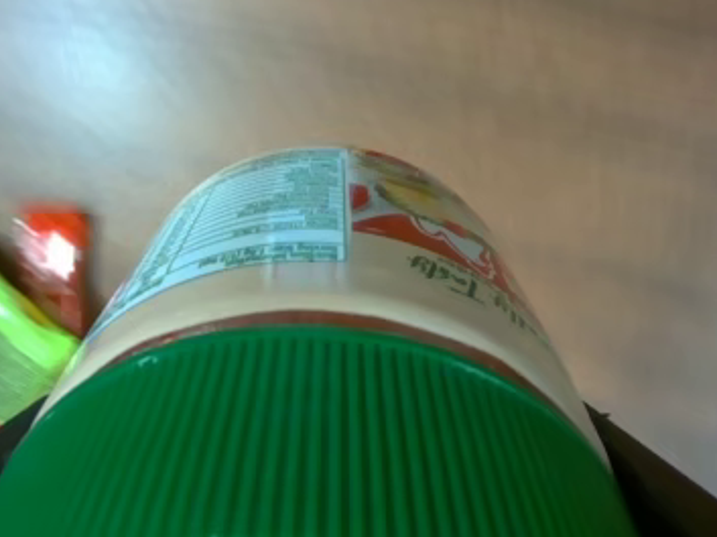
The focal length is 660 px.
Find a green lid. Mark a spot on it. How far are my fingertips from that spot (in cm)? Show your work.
Where the fingertips would meet: at (313, 429), depth ≈ 9.5 cm
Green lid: at (269, 440), depth ≈ 5.4 cm
Ahead = object depth − fingertip depth = 5.4 − 9.5 = -4.1 cm
Right of the fingertips ≈ -0.4 cm
Down from the fingertips ≈ -1.4 cm
Distance = √(ahead² + right² + down²) = √((-4.1)² + (-0.4)² + (-1.4)²) = 4.4 cm
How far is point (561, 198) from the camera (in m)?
0.282
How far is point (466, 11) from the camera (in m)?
0.288
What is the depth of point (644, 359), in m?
0.276
